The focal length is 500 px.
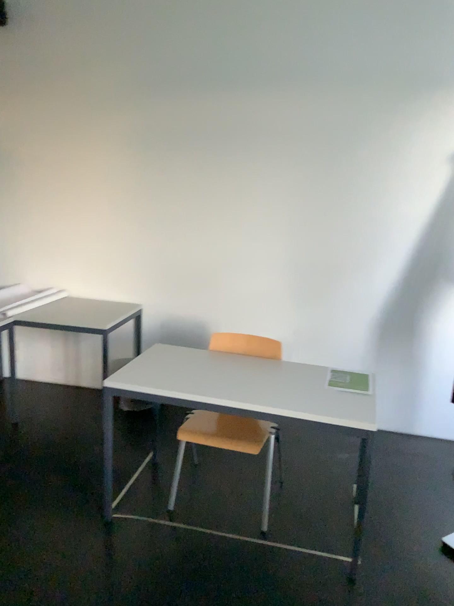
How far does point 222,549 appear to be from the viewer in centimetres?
229

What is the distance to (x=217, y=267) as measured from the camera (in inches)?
139

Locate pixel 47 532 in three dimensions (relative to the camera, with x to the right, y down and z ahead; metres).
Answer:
(-0.83, 1.10, 2.33)

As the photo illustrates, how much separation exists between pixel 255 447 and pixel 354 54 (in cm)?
238

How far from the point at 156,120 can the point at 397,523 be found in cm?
283

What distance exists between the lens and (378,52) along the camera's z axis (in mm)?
3037

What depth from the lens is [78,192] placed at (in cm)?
365

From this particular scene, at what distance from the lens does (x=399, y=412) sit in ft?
11.4

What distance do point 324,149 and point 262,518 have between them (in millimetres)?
2212

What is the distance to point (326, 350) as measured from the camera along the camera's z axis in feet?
11.5

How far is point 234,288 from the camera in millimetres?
3545

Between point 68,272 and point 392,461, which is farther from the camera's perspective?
point 68,272

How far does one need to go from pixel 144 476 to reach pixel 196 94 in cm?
240

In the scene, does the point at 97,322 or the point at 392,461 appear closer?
the point at 392,461

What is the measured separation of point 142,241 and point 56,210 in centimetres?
70

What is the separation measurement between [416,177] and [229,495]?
2.19 meters

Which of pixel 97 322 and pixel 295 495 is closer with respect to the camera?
pixel 295 495

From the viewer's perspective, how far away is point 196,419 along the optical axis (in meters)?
2.53

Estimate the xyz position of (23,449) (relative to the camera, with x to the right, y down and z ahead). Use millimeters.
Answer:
(-1216, 921, 3020)

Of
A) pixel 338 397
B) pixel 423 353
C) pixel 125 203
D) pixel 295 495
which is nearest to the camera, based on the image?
pixel 338 397

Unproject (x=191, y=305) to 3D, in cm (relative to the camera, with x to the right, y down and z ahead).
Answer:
(-25, 7, 364)

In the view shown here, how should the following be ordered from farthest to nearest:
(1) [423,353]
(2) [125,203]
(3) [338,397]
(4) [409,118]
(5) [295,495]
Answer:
1. (2) [125,203]
2. (1) [423,353]
3. (4) [409,118]
4. (5) [295,495]
5. (3) [338,397]

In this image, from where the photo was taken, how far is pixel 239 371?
252 cm
